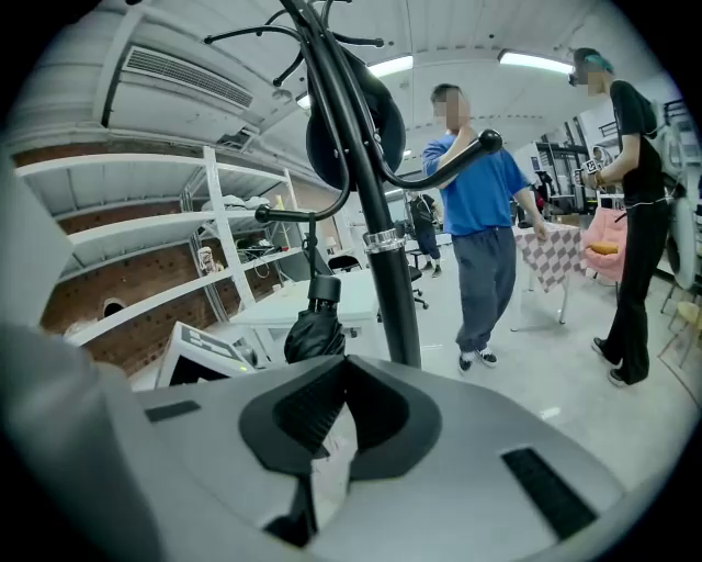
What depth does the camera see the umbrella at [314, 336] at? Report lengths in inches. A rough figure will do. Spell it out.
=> seven inches
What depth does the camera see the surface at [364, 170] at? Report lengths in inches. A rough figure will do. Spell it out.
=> seven inches
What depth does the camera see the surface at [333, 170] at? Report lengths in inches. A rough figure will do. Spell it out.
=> eight inches
